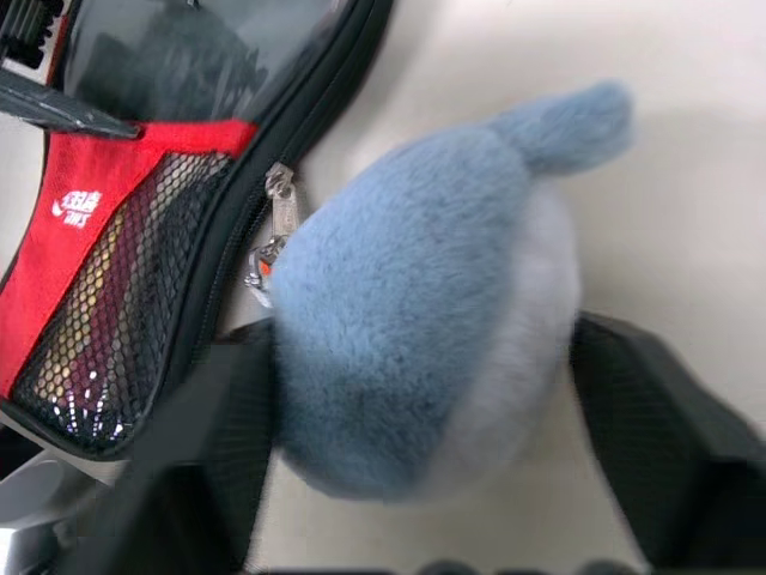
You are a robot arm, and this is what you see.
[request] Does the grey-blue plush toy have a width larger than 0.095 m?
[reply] Nope
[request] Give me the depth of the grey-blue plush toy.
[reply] 0.074 m
